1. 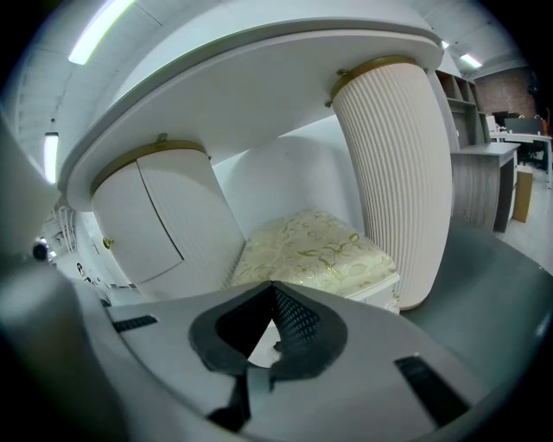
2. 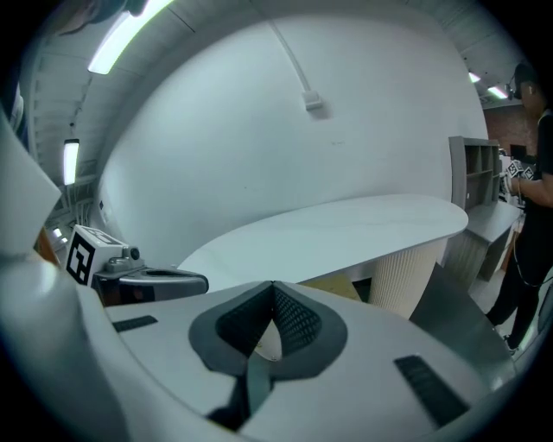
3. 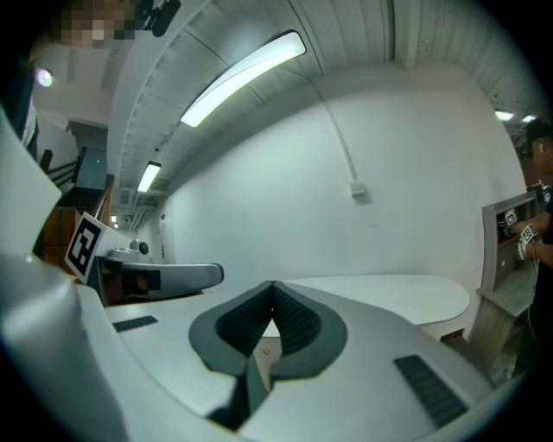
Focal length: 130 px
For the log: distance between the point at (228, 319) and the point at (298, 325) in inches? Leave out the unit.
1.7
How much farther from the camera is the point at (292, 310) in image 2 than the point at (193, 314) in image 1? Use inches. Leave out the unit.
1.1
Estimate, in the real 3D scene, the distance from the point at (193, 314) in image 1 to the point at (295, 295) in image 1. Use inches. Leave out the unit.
2.5
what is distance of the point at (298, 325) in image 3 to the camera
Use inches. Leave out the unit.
2.7
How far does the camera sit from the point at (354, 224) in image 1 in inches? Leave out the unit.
20.5
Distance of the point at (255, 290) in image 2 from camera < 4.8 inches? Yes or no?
Yes
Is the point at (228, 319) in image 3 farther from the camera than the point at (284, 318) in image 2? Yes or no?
No
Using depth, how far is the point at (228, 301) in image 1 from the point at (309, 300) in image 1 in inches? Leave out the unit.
2.0
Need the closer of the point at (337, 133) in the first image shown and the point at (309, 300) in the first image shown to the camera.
point at (309, 300) in the first image shown
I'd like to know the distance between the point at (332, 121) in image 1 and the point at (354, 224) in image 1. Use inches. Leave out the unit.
17.0
